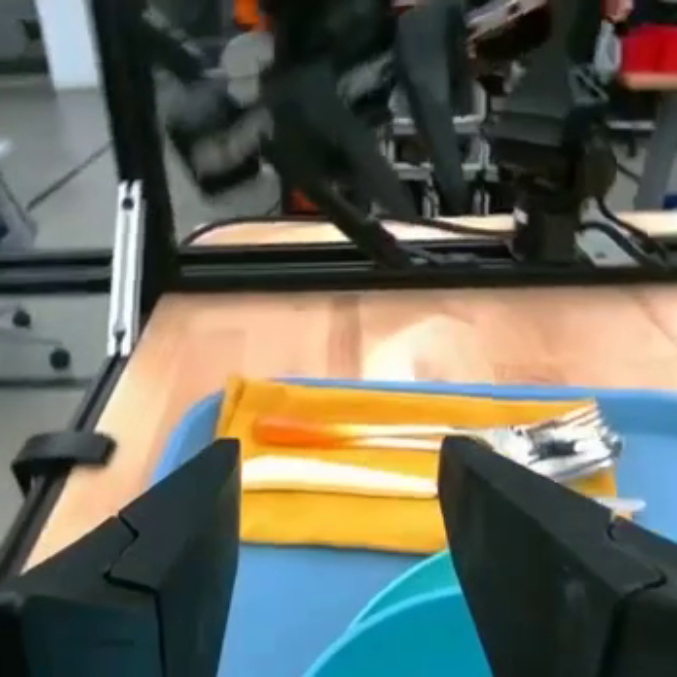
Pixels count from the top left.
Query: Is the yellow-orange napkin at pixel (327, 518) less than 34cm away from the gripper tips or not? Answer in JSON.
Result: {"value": true}
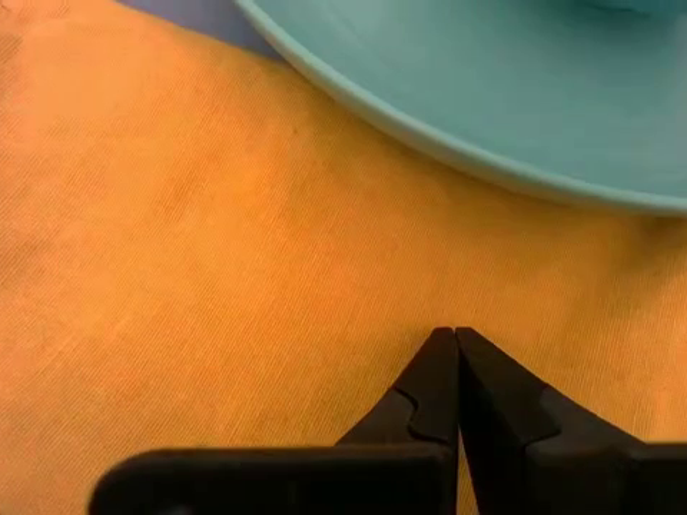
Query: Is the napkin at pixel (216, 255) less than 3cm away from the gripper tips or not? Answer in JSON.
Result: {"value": false}
